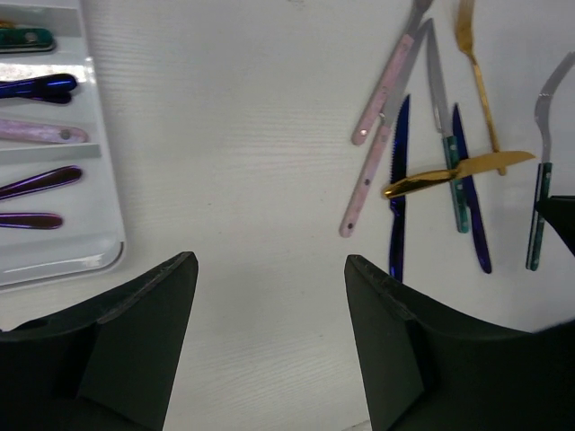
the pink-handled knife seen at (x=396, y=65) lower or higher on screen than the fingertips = higher
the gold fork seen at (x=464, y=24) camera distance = 36.3cm
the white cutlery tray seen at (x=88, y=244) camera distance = 25.4cm
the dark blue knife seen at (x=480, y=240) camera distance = 42.0cm
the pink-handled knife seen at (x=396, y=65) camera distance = 33.3cm
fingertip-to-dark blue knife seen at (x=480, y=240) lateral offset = right: 24.1cm
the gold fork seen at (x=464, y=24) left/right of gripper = right
